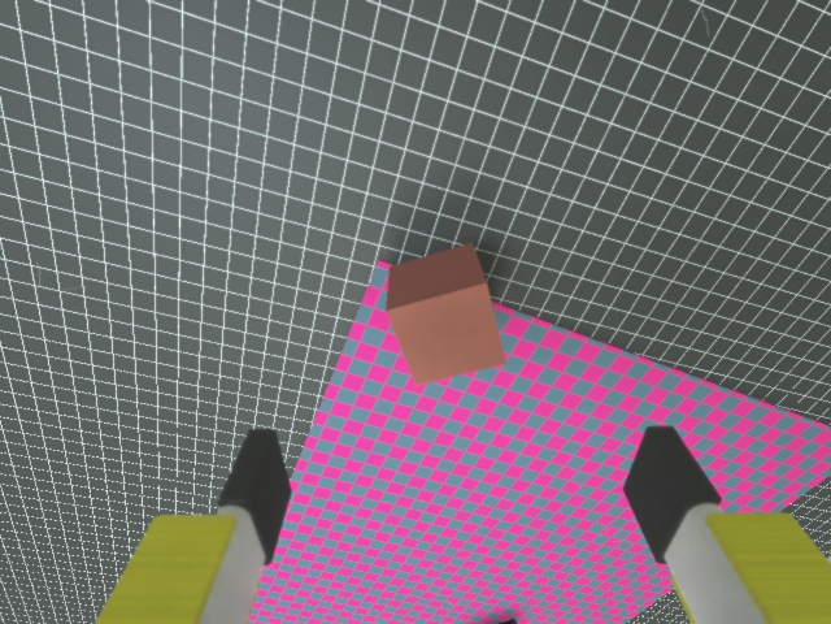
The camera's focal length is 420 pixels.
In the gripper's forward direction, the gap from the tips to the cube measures 0.071 m.
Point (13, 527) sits 0.392 m from the gripper's fingertips.
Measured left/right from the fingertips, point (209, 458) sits 0.150 m to the left.
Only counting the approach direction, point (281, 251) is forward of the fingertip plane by 0.114 m.
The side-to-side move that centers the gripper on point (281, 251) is 0.078 m to the left.
